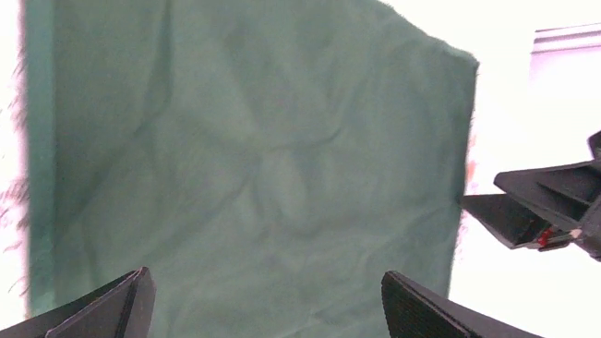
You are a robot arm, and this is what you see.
> from the fingertips, is the cloth seen at [265, 184] under 2 in away
No
